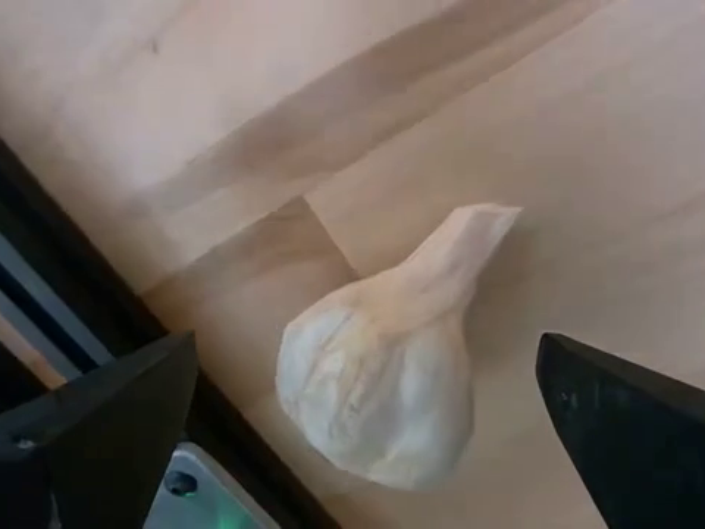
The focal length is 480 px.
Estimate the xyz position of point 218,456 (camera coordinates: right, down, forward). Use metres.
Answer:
(-0.040, 0.058, 0.140)

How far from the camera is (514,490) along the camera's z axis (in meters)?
0.15

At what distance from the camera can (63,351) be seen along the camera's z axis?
126 millimetres

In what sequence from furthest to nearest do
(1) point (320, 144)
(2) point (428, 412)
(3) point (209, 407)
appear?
(3) point (209, 407), (1) point (320, 144), (2) point (428, 412)

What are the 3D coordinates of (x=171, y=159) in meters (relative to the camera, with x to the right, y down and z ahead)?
(-0.047, -0.027, 0.120)

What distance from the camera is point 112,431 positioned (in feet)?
0.23

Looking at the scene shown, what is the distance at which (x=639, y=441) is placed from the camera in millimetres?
78

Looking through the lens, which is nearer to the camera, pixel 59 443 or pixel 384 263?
pixel 59 443

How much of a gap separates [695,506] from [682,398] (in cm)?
1.5

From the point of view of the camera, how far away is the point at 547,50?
0.10m

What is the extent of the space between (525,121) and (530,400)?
0.260 ft

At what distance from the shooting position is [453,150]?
0.11m

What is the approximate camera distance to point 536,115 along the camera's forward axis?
0.11 m

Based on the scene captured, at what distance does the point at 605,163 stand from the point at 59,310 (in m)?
0.14

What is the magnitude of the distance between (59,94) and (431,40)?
0.09 metres

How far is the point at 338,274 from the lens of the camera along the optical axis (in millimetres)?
129

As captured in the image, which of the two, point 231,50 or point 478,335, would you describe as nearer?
point 231,50

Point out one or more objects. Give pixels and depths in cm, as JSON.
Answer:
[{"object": "white garlic bulb", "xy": [384, 375], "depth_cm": 9.4}]
